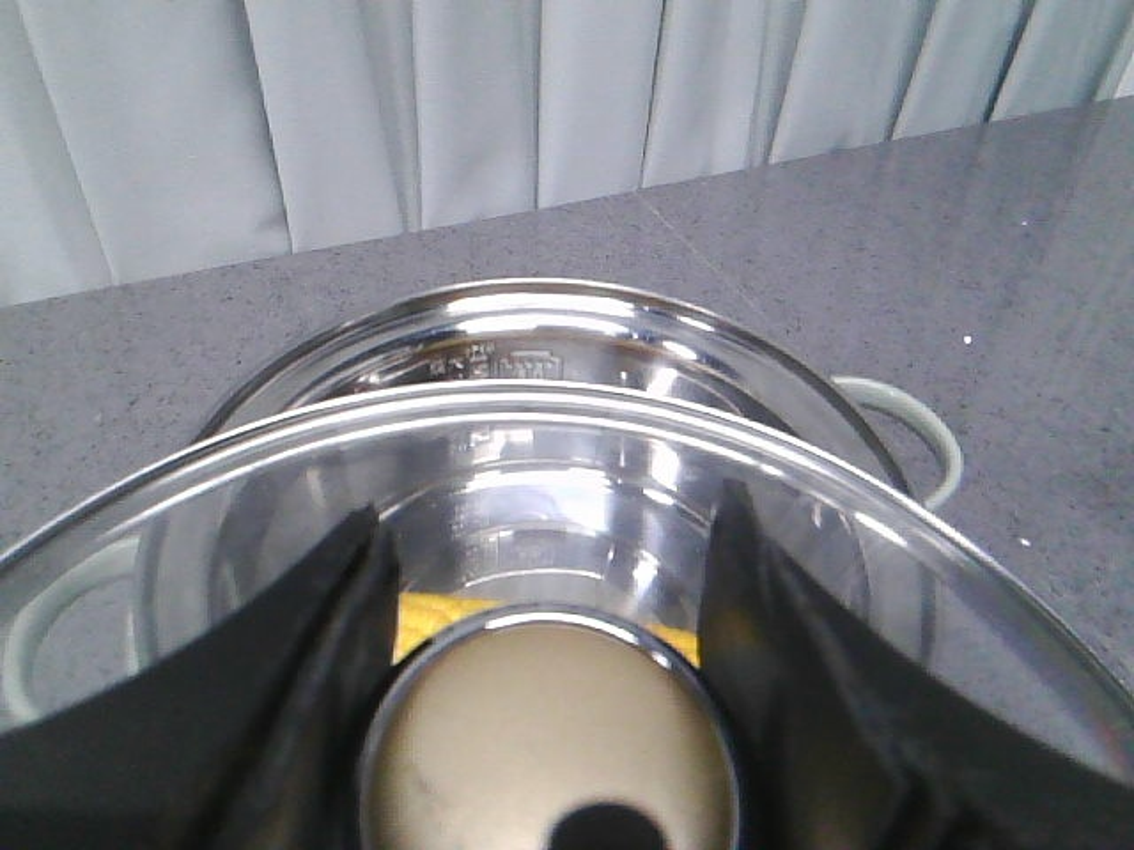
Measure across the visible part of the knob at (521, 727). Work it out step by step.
Physical size ~ 4.0 cm
Opposite edges: (369, 727), (727, 727)
Size in the image = 727 - 369 = 358 px
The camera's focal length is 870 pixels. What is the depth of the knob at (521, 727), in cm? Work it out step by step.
Depth = focal length * physical size / size in the image = 870 * 4.0 / 358 = 9.7 cm
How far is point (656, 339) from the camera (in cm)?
34.6
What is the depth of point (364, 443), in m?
0.185
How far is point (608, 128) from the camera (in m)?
0.668
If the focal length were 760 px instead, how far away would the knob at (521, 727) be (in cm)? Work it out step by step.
Depth = focal length * physical size / size in the image = 760 * 4.0 / 358 = 8.5 cm
